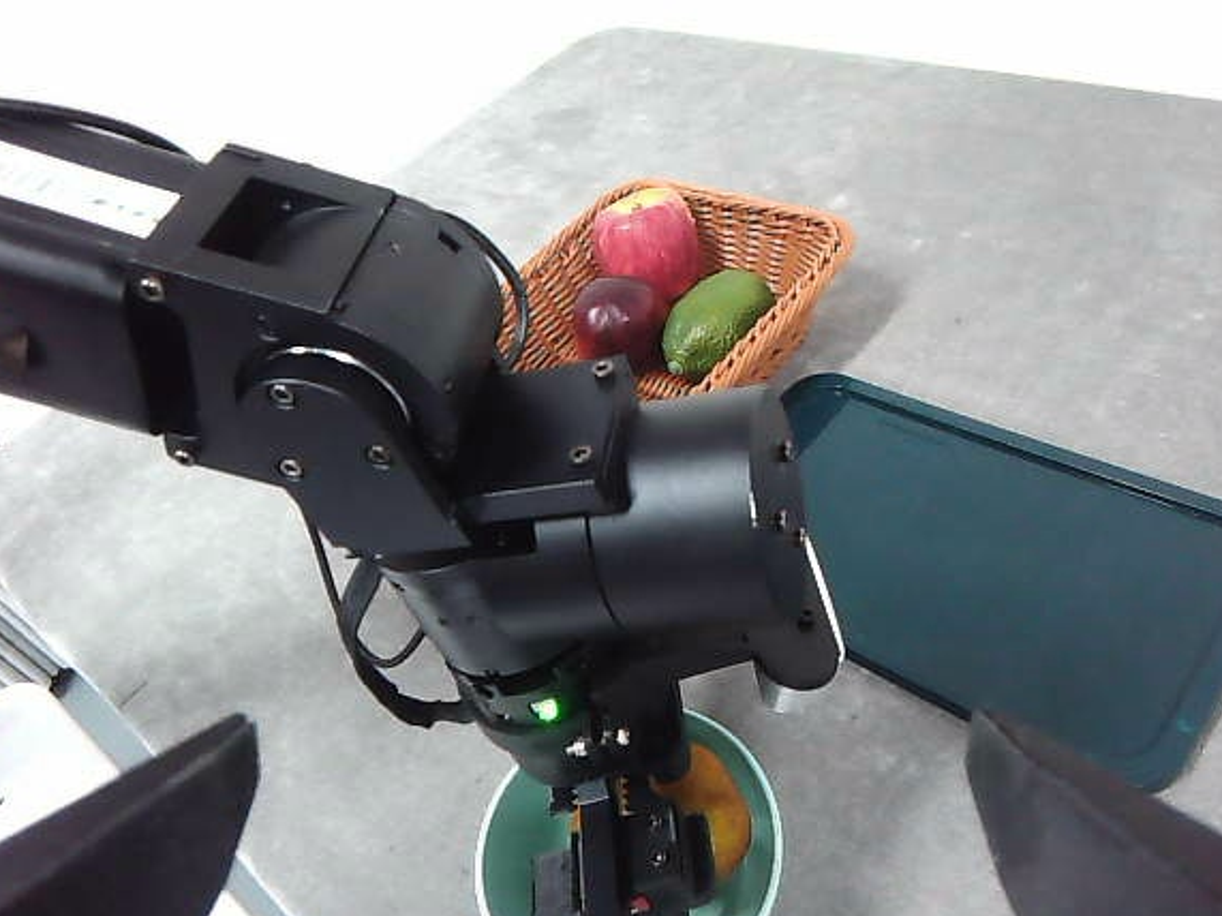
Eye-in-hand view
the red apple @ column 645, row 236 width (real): 66 millimetres
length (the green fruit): 72 millimetres
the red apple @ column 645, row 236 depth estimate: 607 millimetres
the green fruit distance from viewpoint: 562 millimetres
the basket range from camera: 604 millimetres
